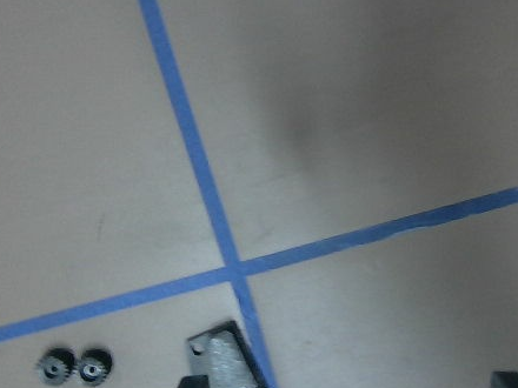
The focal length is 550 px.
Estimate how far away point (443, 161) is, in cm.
32.2
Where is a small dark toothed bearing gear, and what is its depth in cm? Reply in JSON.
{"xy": [94, 365], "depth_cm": 34.3}
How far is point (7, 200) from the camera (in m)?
0.33
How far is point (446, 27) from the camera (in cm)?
30.6
